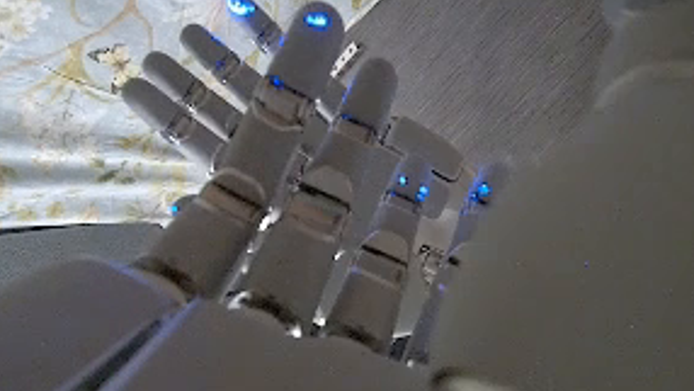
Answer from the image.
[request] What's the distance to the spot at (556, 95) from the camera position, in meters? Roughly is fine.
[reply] Somewhere near 1.7 m.
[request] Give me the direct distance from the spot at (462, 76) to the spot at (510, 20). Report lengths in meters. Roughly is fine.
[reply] It comes to 0.2 m.
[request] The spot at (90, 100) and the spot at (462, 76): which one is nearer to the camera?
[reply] the spot at (90, 100)
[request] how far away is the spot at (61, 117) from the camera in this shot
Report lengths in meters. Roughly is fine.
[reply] 0.7 m from the camera.
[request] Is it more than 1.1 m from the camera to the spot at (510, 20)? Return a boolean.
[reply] True
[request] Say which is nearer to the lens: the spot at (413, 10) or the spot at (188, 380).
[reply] The spot at (188, 380), it seems.
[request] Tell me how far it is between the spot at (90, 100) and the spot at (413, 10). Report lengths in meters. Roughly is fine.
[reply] ~1.4 m
